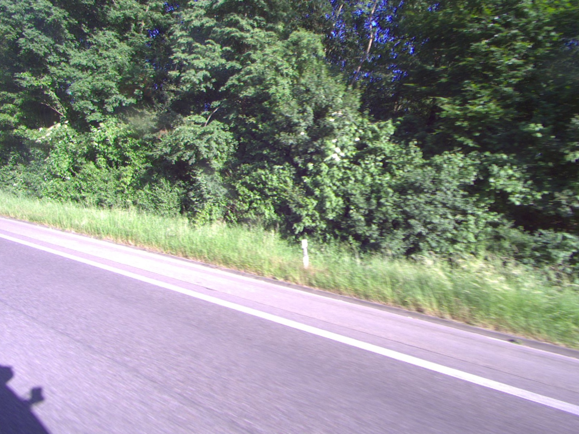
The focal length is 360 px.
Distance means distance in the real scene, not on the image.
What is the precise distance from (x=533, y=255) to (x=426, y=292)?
392 centimetres

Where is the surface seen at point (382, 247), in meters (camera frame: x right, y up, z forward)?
(2.92, -0.92, 11.11)

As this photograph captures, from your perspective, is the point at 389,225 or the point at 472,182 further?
the point at 389,225

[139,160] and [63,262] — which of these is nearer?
[63,262]

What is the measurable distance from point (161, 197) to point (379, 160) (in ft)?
34.9

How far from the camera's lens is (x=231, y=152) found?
52.4 ft

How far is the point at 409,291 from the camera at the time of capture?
798cm

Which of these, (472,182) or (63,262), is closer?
(63,262)

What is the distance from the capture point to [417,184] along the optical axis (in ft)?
34.9

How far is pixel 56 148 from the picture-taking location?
22768mm

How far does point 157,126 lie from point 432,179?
1326cm

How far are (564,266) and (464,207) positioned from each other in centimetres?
287

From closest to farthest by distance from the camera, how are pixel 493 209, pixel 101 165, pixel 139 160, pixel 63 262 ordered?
pixel 63 262 < pixel 493 209 < pixel 139 160 < pixel 101 165

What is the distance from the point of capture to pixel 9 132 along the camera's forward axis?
23.8 m

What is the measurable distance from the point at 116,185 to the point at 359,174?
14731mm

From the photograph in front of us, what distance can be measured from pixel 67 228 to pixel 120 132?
604 cm

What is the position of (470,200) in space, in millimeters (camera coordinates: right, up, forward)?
(5268, 446, 10327)

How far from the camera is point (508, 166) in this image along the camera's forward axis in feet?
32.5

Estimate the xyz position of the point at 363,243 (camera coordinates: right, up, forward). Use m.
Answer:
(2.69, -0.92, 12.89)

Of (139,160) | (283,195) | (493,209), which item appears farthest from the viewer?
(139,160)

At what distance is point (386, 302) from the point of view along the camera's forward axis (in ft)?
26.2

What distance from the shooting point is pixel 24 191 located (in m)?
25.1

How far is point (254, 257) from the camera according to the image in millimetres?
10058
